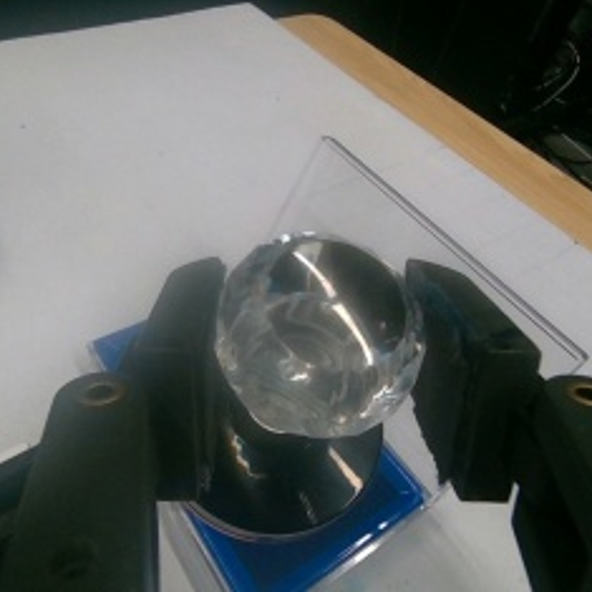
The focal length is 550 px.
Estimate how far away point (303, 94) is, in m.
0.45
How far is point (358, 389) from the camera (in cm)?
8.7
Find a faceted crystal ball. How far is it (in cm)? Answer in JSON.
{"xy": [318, 346], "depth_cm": 9.1}
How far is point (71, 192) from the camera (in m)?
0.33
